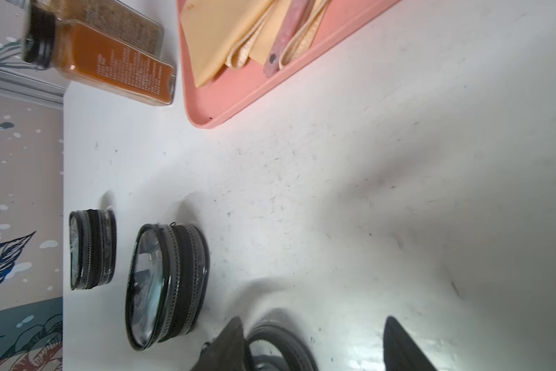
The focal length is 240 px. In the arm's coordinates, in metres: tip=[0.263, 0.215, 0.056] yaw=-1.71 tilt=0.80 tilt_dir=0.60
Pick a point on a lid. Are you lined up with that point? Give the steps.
Lid: at (39, 30)
Where the gripper would land if lowered straight down: (362, 297)
Gap right in the picture ≈ -0.217 m
Gap up in the picture ≈ 0.175 m
Picture right, in the arm's axes = (cos(yaw), sin(yaw)) = (cos(-1.71), sin(-1.71)) = (-0.139, -0.990)
Picture up, in the arm's axes = (-sin(yaw), cos(yaw)) = (0.990, -0.139)
Move = gap right × picture right + gap up × picture up = -0.217 × (-0.139, -0.990) + 0.175 × (0.990, -0.139) = (0.203, 0.191) m
Target = tip + move = (0.263, 0.215) + (0.203, 0.191) = (0.466, 0.406) m
Distance to move = √(0.203² + 0.191²) = 0.279 m
Lined up (within 0.02 m)? 0.279 ≥ 0.02, so no
